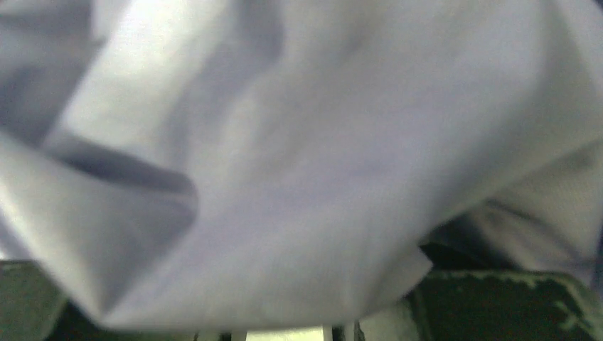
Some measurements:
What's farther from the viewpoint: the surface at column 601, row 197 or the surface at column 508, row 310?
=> The surface at column 601, row 197
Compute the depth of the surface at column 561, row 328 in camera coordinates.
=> 31 mm
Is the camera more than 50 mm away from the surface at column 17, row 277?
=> No
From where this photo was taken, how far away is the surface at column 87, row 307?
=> 35 mm
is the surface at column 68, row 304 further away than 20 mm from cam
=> Yes
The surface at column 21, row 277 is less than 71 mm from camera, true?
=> Yes
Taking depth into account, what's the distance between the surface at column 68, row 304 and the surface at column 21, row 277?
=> 7 mm
